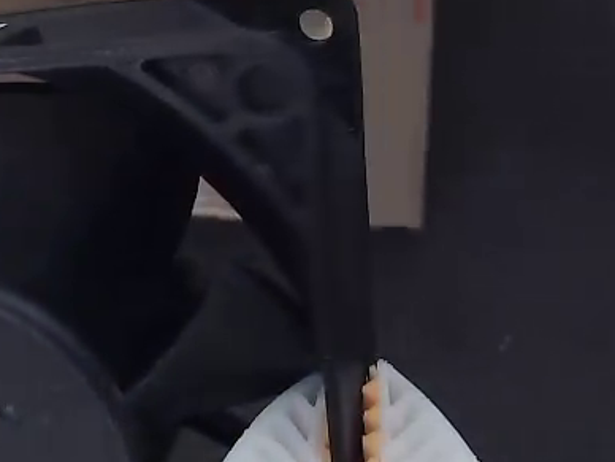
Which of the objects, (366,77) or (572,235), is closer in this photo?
(366,77)

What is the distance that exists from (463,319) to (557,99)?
3.49 inches

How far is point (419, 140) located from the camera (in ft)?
1.028

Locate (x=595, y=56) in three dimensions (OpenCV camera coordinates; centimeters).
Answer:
(10.5, -6.4, 30.0)

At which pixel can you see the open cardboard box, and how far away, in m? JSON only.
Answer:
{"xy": [379, 37], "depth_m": 0.262}

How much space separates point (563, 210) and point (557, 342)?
0.048m

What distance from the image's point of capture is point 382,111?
0.268 m

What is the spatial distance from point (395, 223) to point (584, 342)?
3.21 inches

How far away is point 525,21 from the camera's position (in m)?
0.311

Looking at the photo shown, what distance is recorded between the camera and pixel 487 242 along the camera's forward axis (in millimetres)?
316

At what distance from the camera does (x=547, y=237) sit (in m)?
0.307

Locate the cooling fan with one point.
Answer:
(0, 419)

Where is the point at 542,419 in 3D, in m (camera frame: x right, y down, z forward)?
(0.086, 0.069, 0.306)

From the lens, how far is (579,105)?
30.2cm

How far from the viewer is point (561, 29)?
0.305 metres

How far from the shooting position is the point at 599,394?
0.975 ft

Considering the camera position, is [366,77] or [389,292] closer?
[366,77]

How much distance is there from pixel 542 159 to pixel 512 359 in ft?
0.242
